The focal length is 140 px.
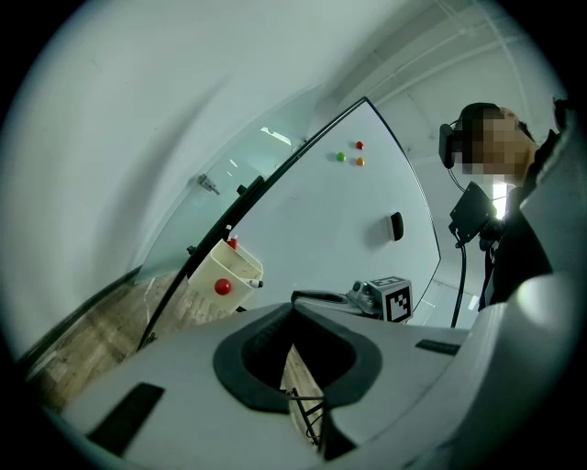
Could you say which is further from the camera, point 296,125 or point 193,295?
point 296,125

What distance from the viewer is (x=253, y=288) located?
0.261 m

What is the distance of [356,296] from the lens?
0.214 metres

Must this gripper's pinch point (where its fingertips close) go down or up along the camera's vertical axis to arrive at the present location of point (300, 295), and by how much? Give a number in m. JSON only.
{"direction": "down", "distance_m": 0.044}

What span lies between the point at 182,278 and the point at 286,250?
0.294 metres

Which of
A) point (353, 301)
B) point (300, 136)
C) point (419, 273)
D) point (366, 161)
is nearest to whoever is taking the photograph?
point (353, 301)

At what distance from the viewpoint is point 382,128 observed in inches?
16.60

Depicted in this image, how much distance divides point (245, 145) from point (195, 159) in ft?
1.492

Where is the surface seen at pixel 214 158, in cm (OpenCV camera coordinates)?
(-53.2, -51.5, 80.0)

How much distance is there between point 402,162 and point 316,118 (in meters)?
1.601

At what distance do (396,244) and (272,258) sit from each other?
51.6 cm

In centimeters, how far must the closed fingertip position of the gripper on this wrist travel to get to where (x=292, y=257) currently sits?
27.5

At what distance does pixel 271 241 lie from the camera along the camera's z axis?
36.3 cm

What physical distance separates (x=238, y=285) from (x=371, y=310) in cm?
23.2

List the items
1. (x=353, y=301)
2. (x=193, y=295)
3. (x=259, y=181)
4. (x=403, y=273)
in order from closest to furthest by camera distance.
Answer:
1. (x=353, y=301)
2. (x=259, y=181)
3. (x=403, y=273)
4. (x=193, y=295)

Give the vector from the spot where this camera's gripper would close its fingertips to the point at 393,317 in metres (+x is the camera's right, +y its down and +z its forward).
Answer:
(0.137, 0.067, 0.047)

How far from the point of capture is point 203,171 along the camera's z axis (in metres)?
0.794

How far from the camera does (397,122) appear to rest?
1.483 m

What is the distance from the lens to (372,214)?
447 mm

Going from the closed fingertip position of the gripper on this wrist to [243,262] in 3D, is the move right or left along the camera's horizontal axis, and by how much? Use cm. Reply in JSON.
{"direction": "left", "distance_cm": 11.8}

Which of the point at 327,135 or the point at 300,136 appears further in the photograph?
the point at 300,136

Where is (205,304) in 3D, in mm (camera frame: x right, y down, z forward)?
(-925, 750, 1246)

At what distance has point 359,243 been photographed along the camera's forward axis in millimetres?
446

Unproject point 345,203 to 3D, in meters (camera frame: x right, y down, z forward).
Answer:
(0.163, -0.095, 0.409)

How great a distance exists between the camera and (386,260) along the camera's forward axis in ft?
1.643

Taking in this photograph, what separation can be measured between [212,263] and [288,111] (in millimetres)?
1413

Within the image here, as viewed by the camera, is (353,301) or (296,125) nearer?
(353,301)
